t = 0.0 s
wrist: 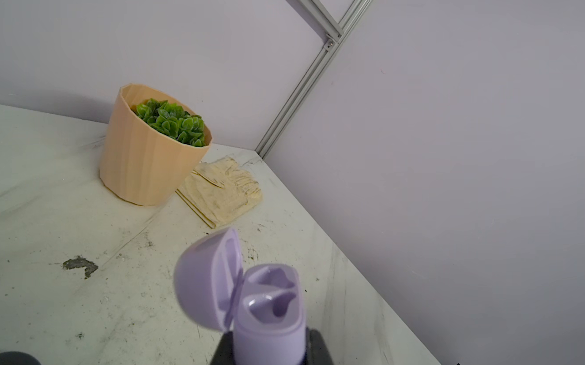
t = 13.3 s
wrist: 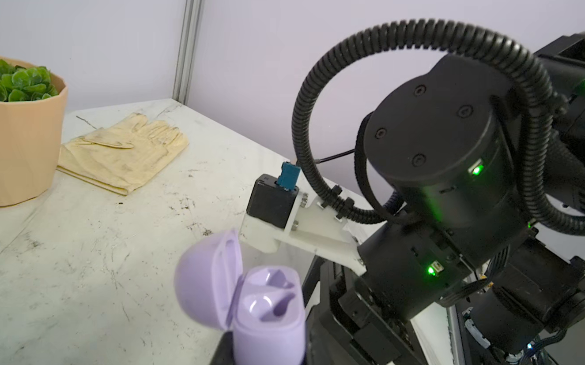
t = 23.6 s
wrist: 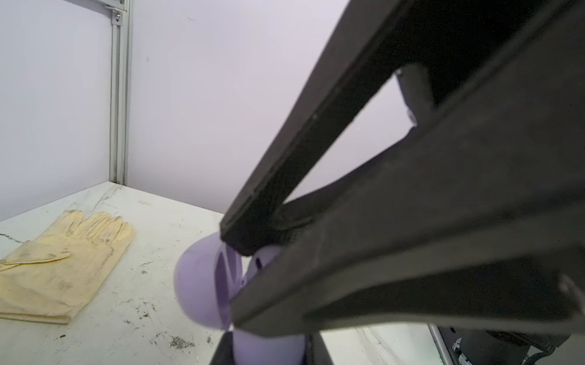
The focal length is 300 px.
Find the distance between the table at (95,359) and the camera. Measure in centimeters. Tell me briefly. About 29.8 centimeters from the camera.
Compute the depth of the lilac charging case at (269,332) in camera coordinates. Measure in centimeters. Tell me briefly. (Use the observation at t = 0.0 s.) Looks like 7.6 centimeters.
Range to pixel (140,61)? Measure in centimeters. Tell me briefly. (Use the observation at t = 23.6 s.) About 68.3 centimeters from the camera.
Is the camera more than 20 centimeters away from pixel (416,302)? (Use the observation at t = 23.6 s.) nope
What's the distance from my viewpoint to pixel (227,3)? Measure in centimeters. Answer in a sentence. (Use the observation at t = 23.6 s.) The depth is 62.6 centimeters.
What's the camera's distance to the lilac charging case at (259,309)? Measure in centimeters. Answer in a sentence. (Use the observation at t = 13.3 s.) Its depth is about 8.3 centimeters.
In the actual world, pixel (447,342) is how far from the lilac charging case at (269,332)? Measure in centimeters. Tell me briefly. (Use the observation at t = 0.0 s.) Estimated: 80.7 centimeters.
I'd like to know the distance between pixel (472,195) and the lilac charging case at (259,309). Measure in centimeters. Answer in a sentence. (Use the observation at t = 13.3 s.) It's about 11.8 centimeters.
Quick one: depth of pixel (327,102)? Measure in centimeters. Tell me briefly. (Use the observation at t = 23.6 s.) About 6.2 centimeters from the camera.
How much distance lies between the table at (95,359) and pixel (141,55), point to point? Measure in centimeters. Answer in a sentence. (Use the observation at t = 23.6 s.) It's about 61.1 centimeters.
